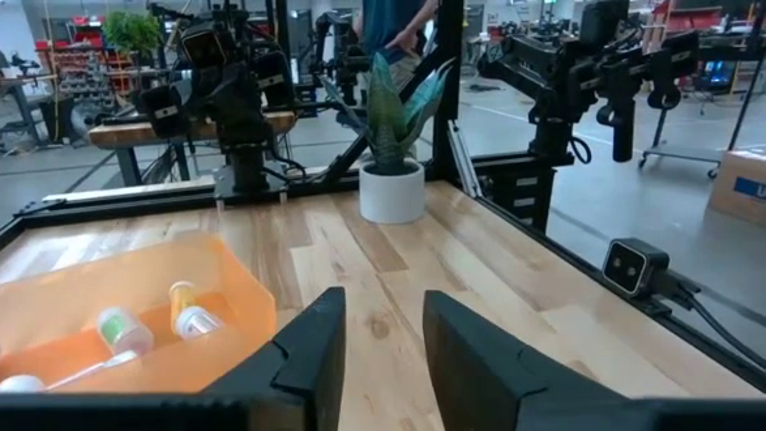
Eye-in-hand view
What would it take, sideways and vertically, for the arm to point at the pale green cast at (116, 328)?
Left 22.1 centimetres and down 14.8 centimetres

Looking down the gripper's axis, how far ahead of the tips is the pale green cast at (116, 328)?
22.9 centimetres

